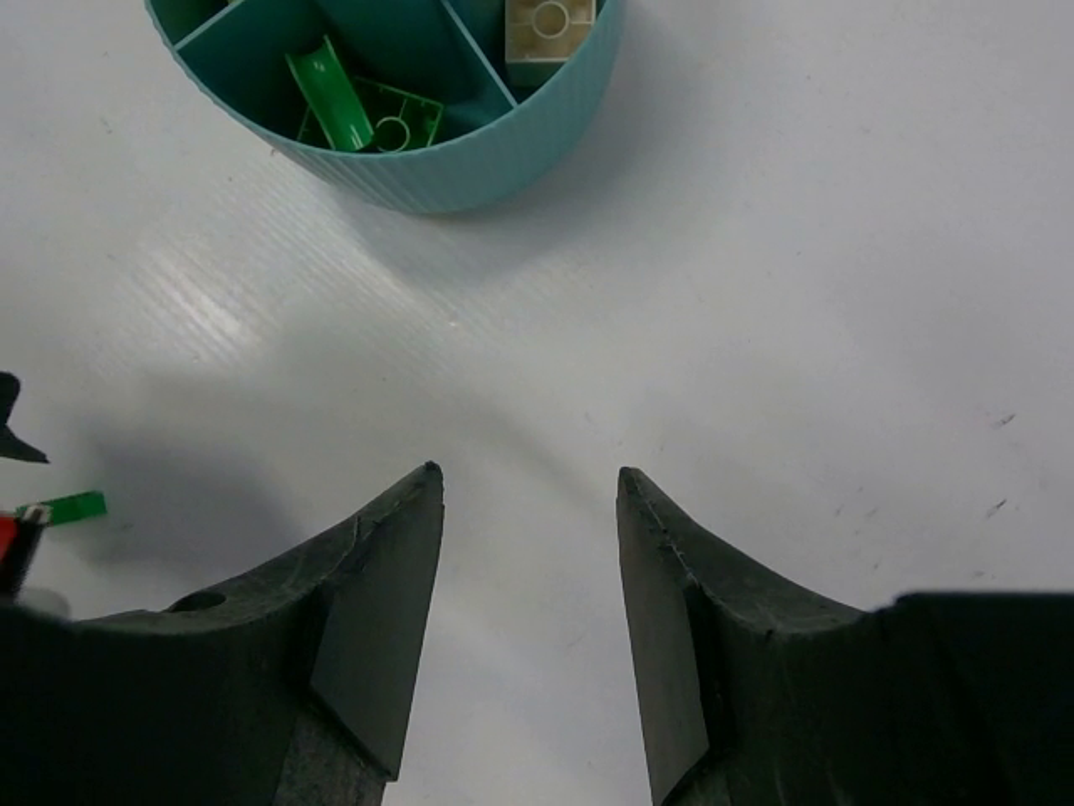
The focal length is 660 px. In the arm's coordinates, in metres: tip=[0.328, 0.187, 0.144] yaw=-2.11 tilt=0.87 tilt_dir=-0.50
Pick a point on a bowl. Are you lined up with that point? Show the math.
Bowl: at (487, 177)
Where the gripper would land if lowered straight down: (559, 442)
Offset right in the image ≈ -0.020 m
Offset up in the image ≈ 0.093 m
Image right, in the arm's axes = (cos(yaw), sin(yaw)) = (cos(-2.11), sin(-2.11)) = (-0.513, -0.858)
Image up, in the arm's axes = (-sin(yaw), cos(yaw)) = (0.858, -0.513)
Move = offset right · image right + offset up · image up = -0.020 · (-0.513, -0.858) + 0.093 · (0.858, -0.513) = (0.090, -0.031) m
Goal = tip + move = (0.328, 0.187) + (0.090, -0.031) = (0.418, 0.156) m
Length of the move = √(0.090² + (-0.031)²) = 0.095 m
Lined up (within 0.02 m)? 0.095 ≥ 0.02, so no
